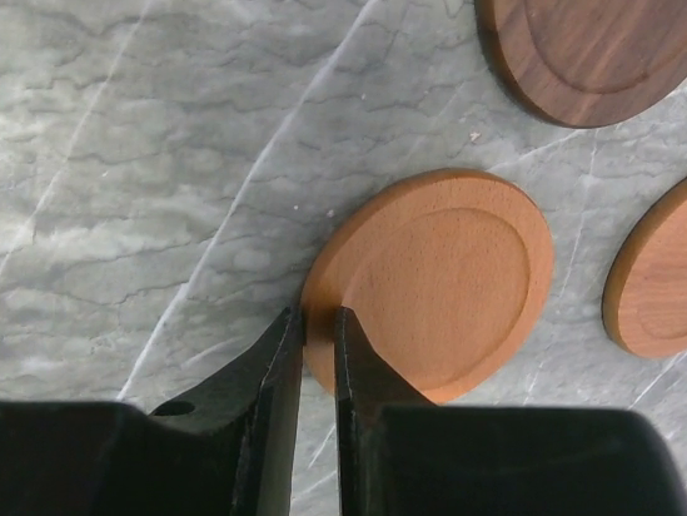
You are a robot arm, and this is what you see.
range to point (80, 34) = 10 centimetres
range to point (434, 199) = 14 centimetres
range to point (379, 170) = 14 centimetres
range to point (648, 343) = 21 centimetres
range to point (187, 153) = 12 centimetres
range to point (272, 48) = 11 centimetres
